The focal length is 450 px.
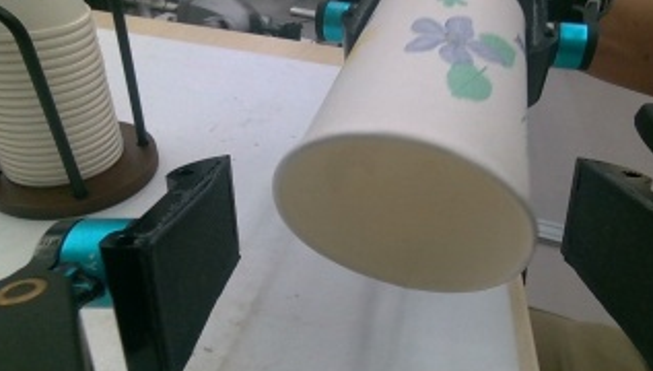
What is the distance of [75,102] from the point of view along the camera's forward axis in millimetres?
276

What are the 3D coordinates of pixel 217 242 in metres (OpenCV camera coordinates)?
(-0.023, 0.012, 0.096)

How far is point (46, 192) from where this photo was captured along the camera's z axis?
0.960ft

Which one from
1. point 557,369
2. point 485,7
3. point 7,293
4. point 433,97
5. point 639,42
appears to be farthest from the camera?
point 557,369

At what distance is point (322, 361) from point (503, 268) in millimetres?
140

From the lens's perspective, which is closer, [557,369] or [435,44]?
[435,44]

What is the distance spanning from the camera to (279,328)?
234 millimetres

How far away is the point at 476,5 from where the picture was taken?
12.4cm

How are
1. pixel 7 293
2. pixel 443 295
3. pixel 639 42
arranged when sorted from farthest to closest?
pixel 639 42 → pixel 443 295 → pixel 7 293

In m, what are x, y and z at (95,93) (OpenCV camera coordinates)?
(-0.142, -0.057, 0.286)

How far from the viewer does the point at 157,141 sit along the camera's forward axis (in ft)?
1.22

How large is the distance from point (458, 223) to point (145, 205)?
25.5cm

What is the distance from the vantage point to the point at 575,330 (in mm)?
340

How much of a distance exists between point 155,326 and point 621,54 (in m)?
0.33

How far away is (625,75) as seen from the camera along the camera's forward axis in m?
0.30

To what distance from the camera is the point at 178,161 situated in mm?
349

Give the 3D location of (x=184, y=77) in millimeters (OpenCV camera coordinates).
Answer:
(-146, -112, 473)

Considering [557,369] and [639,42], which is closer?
[639,42]

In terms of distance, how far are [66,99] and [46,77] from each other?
17 mm

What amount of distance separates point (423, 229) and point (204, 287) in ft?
0.16

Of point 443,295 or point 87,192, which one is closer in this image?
point 443,295

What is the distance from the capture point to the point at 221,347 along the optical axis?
22.4 cm

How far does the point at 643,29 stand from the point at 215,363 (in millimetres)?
328
